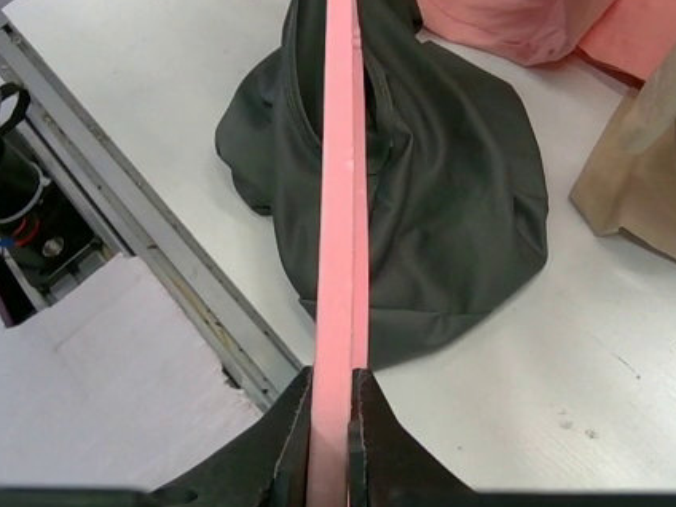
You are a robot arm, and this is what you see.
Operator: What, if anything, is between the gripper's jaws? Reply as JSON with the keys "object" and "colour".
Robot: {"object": "long strip", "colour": "pink"}
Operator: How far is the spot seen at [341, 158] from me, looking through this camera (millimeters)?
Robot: Approximately 134 millimeters
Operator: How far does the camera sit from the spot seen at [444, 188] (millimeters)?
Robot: Approximately 436 millimeters
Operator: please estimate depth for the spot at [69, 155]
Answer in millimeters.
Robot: Approximately 630 millimeters
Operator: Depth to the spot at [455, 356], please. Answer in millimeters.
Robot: Approximately 419 millimeters
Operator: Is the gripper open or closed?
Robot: Closed
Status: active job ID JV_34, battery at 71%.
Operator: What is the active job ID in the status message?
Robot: The active job ID is JV_34.
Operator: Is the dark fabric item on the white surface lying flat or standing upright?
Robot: Lying flat
